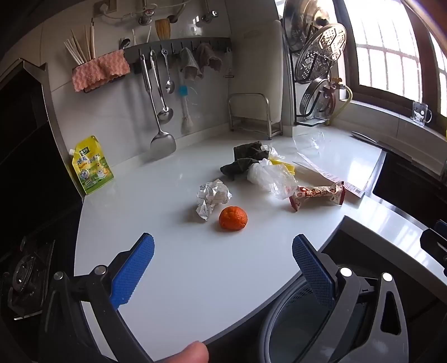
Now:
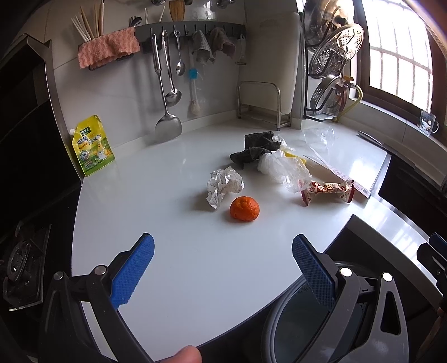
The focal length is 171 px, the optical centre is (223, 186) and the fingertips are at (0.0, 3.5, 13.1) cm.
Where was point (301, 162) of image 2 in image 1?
[285, 168]
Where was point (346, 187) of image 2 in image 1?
[336, 189]
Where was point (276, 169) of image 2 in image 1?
[263, 178]
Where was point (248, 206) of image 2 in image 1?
[234, 216]
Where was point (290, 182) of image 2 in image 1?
[278, 189]
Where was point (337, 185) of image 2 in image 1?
[327, 188]
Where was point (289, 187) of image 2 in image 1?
[277, 194]
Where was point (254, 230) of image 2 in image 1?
[244, 238]
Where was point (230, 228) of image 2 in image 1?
[221, 238]
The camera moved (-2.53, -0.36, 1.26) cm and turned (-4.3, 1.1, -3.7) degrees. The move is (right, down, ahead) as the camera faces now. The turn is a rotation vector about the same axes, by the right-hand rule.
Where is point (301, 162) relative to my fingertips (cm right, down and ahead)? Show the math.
Match in image 1: (285, 168)
Lens distortion: too large to triangulate
Depth by eye ≈ 26.0 cm
Right of the camera ≈ 12.8 cm
Down from the camera ≈ -4.0 cm
Offset = (right, down, depth) − fingertips = (12.8, -4.0, 26.0) − (0.0, 3.5, 13.1) = (12.8, -7.5, 12.9) cm
Would closing now pinch that exact spot? no
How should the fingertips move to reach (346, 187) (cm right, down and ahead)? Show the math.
Match in image 1: (336, 189)
Lens distortion: too large to triangulate
Depth by eye ≈ 25.7 cm
Right of the camera ≈ 22.6 cm
Down from the camera ≈ 0.2 cm
Offset = (right, down, depth) − fingertips = (22.6, 0.2, 25.7) − (0.0, 3.5, 13.1) = (22.6, -3.3, 12.6) cm
Would closing now pinch that exact spot? no
